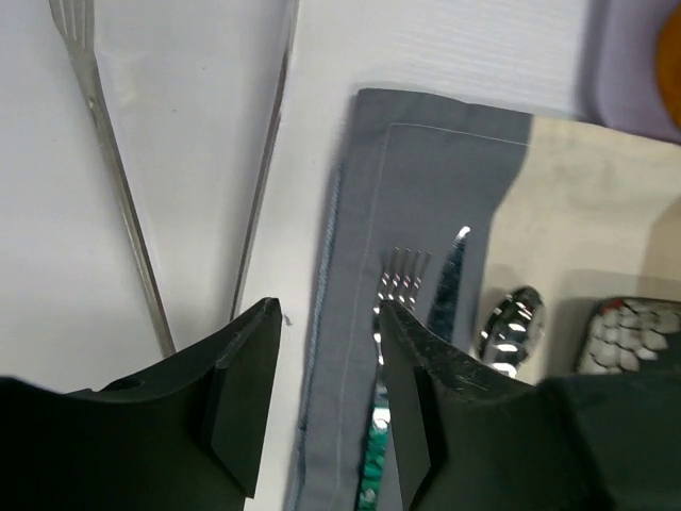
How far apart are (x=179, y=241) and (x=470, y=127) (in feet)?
0.589

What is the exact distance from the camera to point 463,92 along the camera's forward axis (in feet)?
0.833

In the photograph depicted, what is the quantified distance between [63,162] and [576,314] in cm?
32.4

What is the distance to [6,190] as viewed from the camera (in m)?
0.224

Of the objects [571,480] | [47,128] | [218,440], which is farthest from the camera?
[47,128]

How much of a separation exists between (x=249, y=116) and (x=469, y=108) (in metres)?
0.127

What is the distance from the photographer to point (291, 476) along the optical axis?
25.2cm

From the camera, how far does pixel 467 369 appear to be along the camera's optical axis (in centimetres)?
8.2

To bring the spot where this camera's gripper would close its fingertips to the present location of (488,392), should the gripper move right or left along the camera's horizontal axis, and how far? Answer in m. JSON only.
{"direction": "right", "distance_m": 0.030}

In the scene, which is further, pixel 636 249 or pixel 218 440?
pixel 636 249

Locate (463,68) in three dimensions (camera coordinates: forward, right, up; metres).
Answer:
(0.253, 0.073, 0.118)

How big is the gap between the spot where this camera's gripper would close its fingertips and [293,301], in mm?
101

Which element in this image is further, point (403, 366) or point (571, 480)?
point (403, 366)

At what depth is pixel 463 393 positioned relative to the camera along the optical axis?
6.5 cm

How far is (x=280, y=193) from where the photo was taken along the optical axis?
242mm

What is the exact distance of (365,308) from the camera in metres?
0.251

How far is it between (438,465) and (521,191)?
22.5cm

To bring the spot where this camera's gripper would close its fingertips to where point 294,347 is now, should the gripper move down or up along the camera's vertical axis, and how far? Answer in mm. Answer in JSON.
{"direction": "down", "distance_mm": 35}

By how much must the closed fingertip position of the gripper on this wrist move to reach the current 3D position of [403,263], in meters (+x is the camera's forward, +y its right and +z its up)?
(0.102, 0.042, 0.015)

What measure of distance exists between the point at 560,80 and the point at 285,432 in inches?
10.96

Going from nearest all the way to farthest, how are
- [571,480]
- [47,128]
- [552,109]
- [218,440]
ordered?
[571,480] < [218,440] < [47,128] < [552,109]

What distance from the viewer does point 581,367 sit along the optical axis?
0.848 feet

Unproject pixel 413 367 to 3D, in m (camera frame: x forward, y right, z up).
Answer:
(0.084, 0.014, -0.021)

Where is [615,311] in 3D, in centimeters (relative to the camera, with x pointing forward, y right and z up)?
(25.3, 16.7, -3.1)

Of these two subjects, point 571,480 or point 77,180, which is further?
point 77,180

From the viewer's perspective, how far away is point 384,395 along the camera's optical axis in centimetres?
25.3

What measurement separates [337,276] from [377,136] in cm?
8.4
